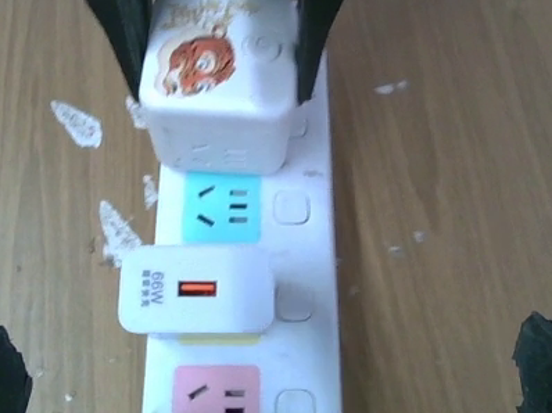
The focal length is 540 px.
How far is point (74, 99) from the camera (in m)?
0.29
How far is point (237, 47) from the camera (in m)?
0.20
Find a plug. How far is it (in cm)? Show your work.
Location: (178, 290)
Endpoints: (119, 289), (273, 289)
Size in pixels = 273 - 119 = 154 px
True size ~ 5.0 cm
Distance from the camera = focal length * true size / size in pixels = 540 * 5.0 / 154 = 17.5 cm
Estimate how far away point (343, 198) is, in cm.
27.7
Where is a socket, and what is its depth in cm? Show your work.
Location: (215, 409)
Endpoints: (172, 406), (258, 406)
Size in pixels = 258 - 172 = 86 px
True size ~ 3.3 cm
Distance from the camera = focal length * true size / size in pixels = 540 * 3.3 / 86 = 20.7 cm
